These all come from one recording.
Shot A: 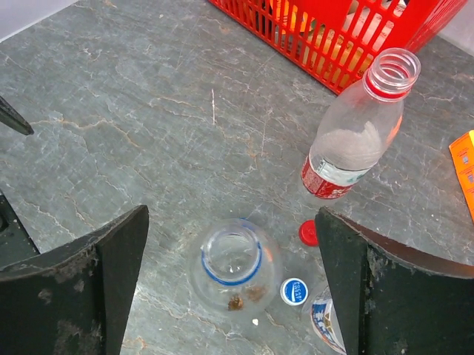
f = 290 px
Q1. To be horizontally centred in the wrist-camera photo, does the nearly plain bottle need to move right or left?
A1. left

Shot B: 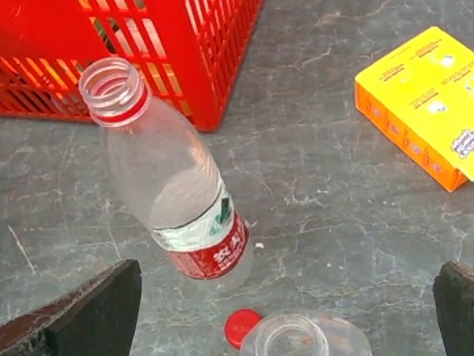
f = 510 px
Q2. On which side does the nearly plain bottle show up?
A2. left

